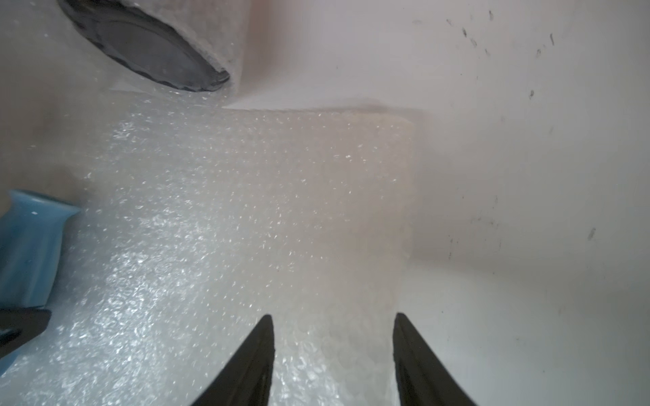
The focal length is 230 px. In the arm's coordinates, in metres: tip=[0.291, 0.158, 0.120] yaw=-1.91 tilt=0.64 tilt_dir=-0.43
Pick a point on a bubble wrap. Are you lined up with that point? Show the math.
Bubble wrap: pixel (244, 215)
Spot straight below the gripper: (321, 282)
Error right in the picture ≈ -0.071 m
Error up in the picture ≈ 0.056 m
Picture right, in the arm's axes = (cos(yaw), sin(yaw)) = (cos(-1.91), sin(-1.91)) = (-0.333, -0.943)
Picture up, in the arm's axes = (-sin(yaw), cos(yaw)) = (0.943, -0.333)
Move = error right * picture right + error up * picture up = -0.071 * (-0.333, -0.943) + 0.056 * (0.943, -0.333) = (0.076, 0.048) m
Goal = tip + move = (0.291, 0.158) + (0.076, 0.048) = (0.367, 0.206) m
Length of the move = sqrt(0.076^2 + 0.048^2) = 0.090 m
Lined up (within 0.02 m)? 0.090 >= 0.02, so no
